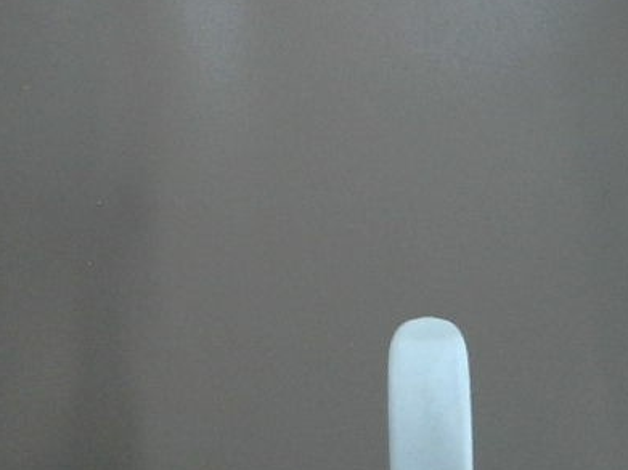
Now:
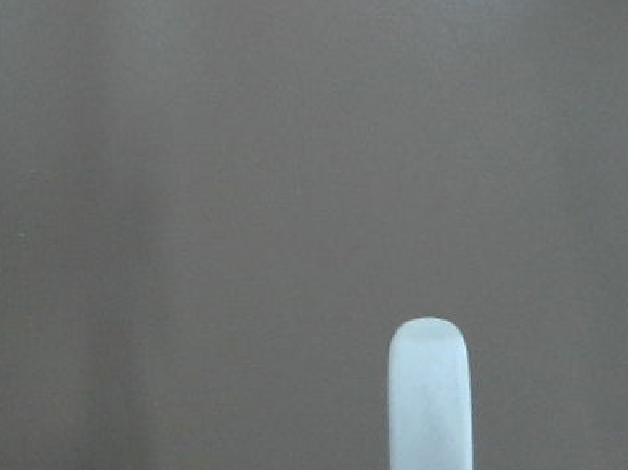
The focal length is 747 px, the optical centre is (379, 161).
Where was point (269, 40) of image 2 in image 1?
[320, 76]
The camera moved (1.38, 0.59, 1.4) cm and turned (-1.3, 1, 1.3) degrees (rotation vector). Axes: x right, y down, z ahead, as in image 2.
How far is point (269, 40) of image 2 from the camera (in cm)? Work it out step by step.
In image 1: (320, 76)
Lens distortion: small
Corrected for the turn = (320, 76) rotated by (1.3, -1, -1.3) degrees = (305, 60)
Disparity in x = 305 - 269 = 36 px
Pixels from centre = 305 - 379 = -74 px
Depth = (focal length * move right - pixels from centre * move ahead) / disparity = (747 * 1.38 - (-74) * 1.4) / 36 = (1030.86 - (-103.6)) / 36 = 1134.46 / 36 = 31.5 cm
